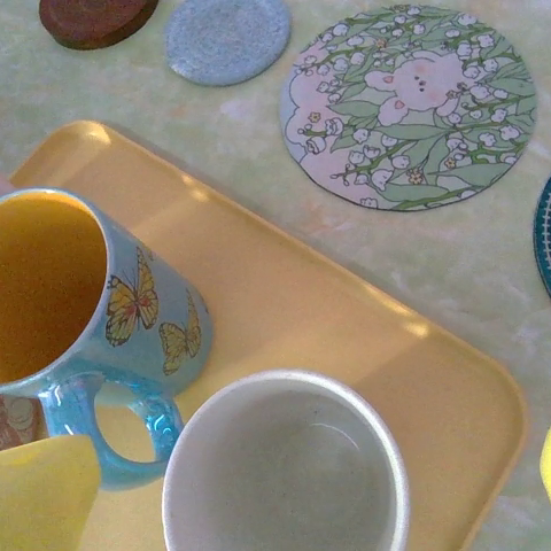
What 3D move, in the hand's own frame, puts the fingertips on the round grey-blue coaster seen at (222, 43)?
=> Left by 7.3 cm, up by 9.3 cm, forward by 33.4 cm
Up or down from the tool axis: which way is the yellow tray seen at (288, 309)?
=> Down
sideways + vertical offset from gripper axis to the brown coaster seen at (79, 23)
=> Left by 20.2 cm, up by 11.0 cm
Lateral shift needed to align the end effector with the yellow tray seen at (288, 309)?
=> Left by 1.5 cm
